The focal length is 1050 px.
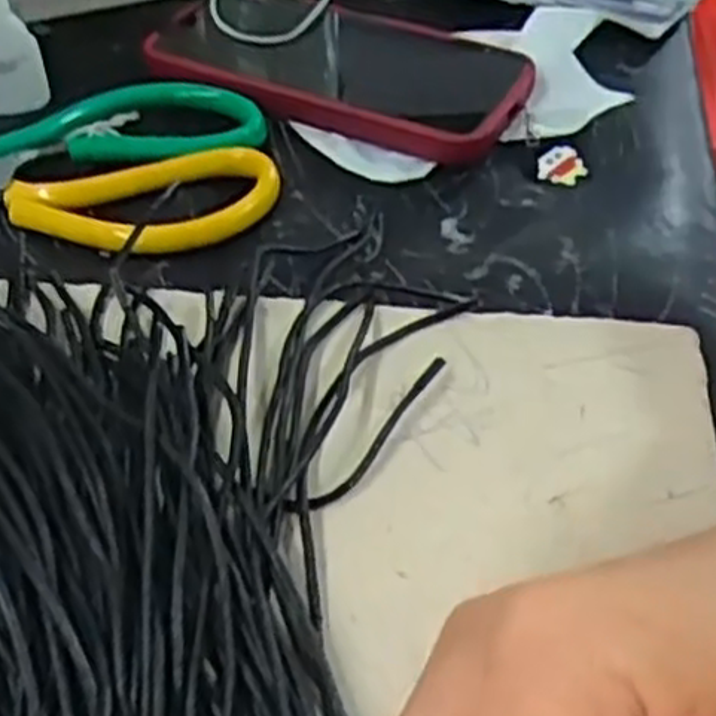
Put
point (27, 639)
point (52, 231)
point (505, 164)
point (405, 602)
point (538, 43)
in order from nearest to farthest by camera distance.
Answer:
point (27, 639) → point (405, 602) → point (52, 231) → point (505, 164) → point (538, 43)

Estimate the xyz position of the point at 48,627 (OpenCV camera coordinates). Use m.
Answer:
(-0.071, 0.062, 0.239)

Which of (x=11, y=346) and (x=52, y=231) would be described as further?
(x=52, y=231)

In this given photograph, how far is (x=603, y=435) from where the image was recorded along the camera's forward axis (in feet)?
1.012

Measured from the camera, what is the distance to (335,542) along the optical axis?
0.910 feet

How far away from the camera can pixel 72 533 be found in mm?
258

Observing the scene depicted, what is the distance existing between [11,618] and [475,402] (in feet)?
0.476

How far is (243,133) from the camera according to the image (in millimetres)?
445

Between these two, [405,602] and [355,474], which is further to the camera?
[355,474]

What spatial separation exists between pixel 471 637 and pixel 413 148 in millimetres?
315

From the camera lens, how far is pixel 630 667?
13.9cm

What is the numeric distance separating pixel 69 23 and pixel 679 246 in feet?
0.972

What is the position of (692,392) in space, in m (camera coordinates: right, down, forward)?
(0.104, 0.011, 0.322)

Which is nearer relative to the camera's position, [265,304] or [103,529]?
[103,529]

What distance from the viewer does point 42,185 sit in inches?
16.57

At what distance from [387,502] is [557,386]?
0.235 feet

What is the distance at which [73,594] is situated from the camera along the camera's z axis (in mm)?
248

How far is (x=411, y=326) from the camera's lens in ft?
1.109

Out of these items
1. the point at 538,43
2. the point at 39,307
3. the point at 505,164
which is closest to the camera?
the point at 39,307

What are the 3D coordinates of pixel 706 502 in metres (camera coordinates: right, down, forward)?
(0.098, 0.041, 0.291)

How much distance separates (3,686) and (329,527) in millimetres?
92

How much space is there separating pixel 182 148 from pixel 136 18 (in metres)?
0.103

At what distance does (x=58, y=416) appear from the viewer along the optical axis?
28.8 centimetres
